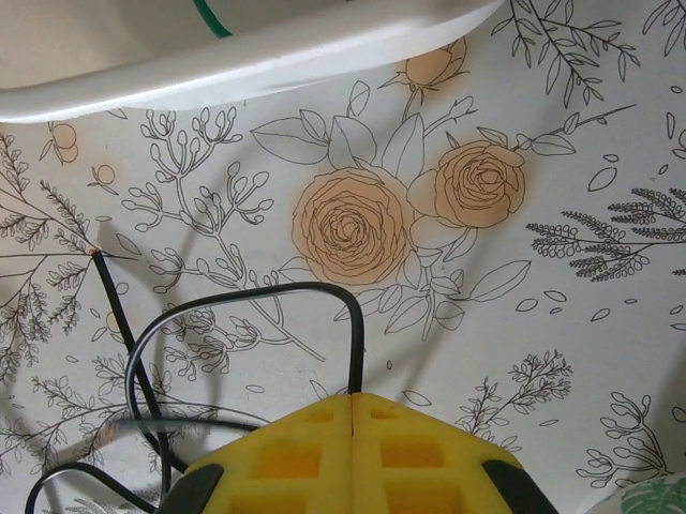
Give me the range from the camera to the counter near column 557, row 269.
Around 12.5 cm
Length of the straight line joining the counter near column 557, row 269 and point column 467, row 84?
Around 6.1 cm
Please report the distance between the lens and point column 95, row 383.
Around 16.4 cm
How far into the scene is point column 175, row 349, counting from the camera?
Around 15.4 cm
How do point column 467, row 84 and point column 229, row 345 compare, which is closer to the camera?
Point column 467, row 84
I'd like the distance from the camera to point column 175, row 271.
Around 14.8 cm
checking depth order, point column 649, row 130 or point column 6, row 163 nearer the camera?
Point column 649, row 130
